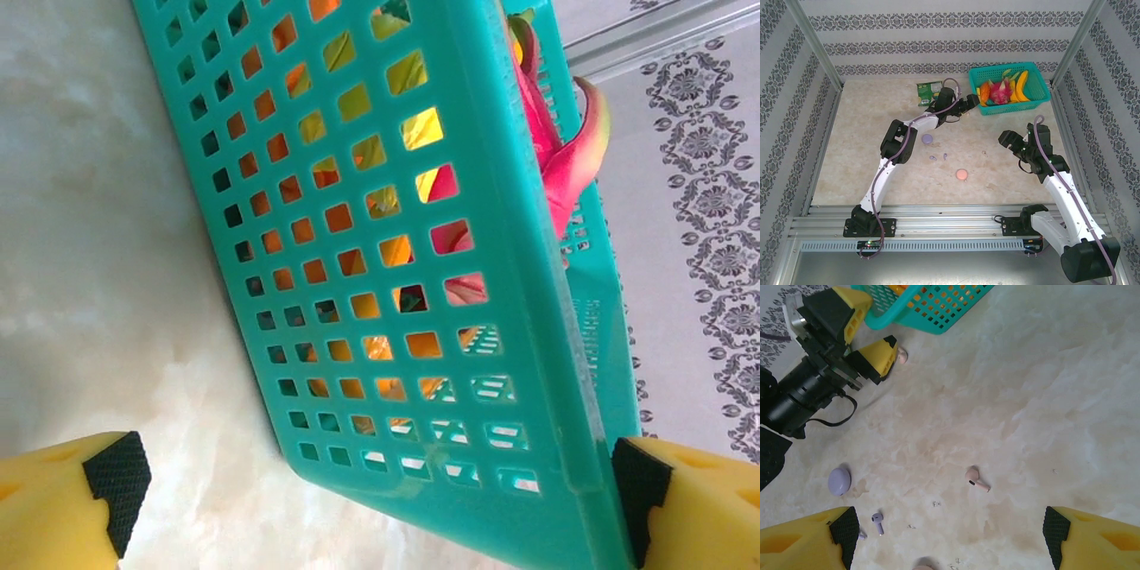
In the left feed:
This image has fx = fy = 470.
Q: Work out how much the end effector should move sideways and vertically to point at the teal basket @ x=510, y=238.
A: right: 24 millimetres / up: 44 millimetres
Q: How far in front of the tool tip does the teal basket @ x=510, y=238 sit along the gripper's axis, ignoring sideways offset?
A: 9 millimetres
